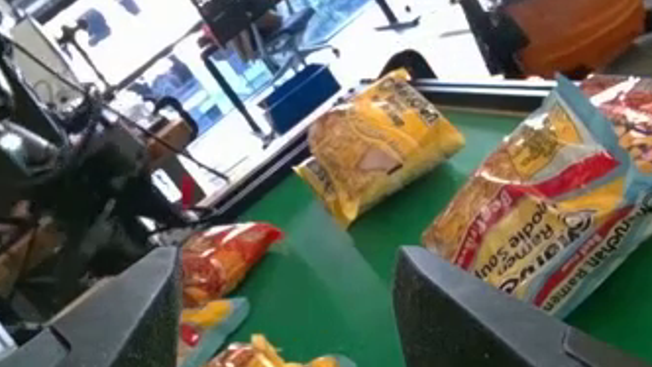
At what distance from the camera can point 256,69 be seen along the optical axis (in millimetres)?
3767

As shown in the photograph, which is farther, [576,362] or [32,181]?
[32,181]

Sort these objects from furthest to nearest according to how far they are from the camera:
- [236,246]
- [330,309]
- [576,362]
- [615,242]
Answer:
[236,246], [330,309], [615,242], [576,362]

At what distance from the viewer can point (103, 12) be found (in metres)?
3.812

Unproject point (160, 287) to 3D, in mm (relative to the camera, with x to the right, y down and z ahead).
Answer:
(-23, 14, 87)

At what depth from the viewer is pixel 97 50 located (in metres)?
3.821

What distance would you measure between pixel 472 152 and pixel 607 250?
0.293 meters

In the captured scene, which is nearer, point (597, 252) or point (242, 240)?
point (597, 252)

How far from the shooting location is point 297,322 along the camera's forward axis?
1.666 feet

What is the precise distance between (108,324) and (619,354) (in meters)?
0.058

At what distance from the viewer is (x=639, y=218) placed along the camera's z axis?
32.1 cm

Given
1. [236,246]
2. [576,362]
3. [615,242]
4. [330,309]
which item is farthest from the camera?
[236,246]

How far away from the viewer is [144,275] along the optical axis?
0.090m

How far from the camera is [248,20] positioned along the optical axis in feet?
12.292

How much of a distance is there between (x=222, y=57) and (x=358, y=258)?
3.368m

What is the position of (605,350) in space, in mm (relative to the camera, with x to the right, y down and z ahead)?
(30, 18, 75)

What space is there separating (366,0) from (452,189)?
3.528m

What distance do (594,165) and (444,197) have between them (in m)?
0.211

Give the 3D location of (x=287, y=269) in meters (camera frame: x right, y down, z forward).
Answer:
(-0.037, 0.080, 0.600)

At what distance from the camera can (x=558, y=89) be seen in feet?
1.256

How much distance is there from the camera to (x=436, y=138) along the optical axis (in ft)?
1.881

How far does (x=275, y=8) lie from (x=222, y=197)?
3089mm

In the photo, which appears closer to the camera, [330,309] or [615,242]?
[615,242]
